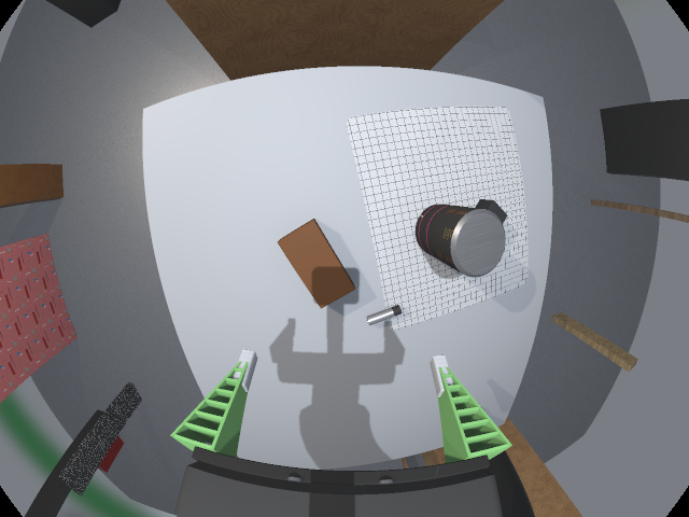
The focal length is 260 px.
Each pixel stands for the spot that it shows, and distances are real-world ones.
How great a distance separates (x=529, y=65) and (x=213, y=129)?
200.3cm

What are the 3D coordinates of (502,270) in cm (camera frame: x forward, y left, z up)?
(37.6, -26.5, -2.1)

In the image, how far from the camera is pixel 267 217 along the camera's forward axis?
1.055 ft

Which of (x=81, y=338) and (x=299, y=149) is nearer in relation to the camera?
(x=299, y=149)

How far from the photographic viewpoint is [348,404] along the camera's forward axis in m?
0.411

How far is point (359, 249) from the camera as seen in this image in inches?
13.53

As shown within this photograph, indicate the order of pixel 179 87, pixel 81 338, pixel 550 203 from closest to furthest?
pixel 550 203, pixel 179 87, pixel 81 338

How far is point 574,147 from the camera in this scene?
4.064ft

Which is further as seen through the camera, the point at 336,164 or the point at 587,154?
the point at 587,154

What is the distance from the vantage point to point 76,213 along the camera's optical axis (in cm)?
102.4

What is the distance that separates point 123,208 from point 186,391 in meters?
1.275

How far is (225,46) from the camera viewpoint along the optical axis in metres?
0.465

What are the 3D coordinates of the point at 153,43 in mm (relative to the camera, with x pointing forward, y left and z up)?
(839, 1151, 1293)

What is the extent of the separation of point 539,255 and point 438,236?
28.1 centimetres

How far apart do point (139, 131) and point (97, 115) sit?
0.473 meters

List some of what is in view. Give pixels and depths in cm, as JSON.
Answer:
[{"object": "can", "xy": [462, 237], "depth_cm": 23.7}, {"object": "box", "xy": [317, 263], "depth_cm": 31.8}, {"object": "battery", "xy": [383, 315], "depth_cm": 35.6}]

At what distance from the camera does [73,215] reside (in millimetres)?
1022

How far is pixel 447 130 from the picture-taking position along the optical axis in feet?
1.029
